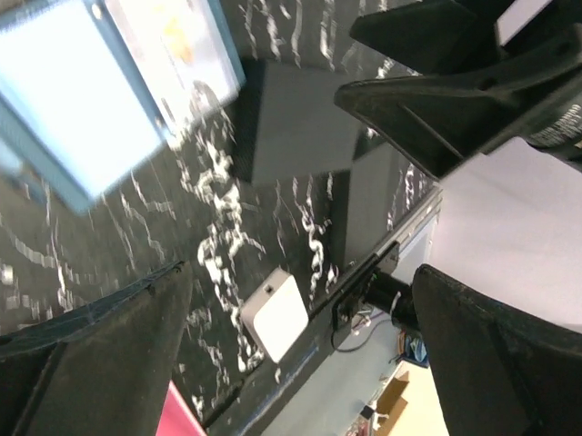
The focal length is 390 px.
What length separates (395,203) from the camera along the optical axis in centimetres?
64.9

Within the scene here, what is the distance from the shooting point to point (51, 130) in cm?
21.6

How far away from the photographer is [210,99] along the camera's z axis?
28.2cm

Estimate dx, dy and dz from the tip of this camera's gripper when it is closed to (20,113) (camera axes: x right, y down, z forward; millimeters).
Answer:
(-141, -72, 54)

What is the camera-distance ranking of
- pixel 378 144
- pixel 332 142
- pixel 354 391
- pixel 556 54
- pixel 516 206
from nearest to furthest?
pixel 556 54
pixel 332 142
pixel 378 144
pixel 516 206
pixel 354 391

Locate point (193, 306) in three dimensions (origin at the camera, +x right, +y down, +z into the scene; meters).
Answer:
(-0.090, 0.082, 0.367)

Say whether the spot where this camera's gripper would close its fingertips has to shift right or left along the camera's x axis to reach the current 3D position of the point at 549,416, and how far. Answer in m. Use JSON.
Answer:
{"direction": "right", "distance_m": 0.039}

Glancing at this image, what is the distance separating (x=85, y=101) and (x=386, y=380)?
3.399 ft

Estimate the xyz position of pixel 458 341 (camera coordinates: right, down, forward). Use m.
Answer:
(0.044, 0.032, 0.101)

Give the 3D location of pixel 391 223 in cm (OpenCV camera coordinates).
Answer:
(17.3, 1.0, 66.9)

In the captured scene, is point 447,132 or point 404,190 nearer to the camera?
point 447,132

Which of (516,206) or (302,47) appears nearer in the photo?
(302,47)

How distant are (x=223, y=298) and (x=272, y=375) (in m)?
0.197

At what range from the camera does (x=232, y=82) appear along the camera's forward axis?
28.9 cm

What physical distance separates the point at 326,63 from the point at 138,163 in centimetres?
22.2

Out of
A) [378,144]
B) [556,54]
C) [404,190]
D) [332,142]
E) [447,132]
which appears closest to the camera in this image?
[556,54]

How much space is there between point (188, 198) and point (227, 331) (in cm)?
17.3

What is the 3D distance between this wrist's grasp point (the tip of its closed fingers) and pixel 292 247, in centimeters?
31.2

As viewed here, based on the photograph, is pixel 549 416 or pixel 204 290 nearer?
pixel 549 416

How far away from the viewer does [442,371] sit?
11.2 cm

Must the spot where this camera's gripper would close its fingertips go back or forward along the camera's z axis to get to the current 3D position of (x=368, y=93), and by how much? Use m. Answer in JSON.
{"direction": "forward", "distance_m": 0.065}

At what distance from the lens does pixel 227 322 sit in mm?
415

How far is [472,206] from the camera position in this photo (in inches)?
31.09

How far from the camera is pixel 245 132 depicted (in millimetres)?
324

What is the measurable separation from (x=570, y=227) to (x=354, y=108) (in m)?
0.643

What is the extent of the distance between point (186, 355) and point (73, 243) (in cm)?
17.6

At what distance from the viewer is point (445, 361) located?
0.361 feet
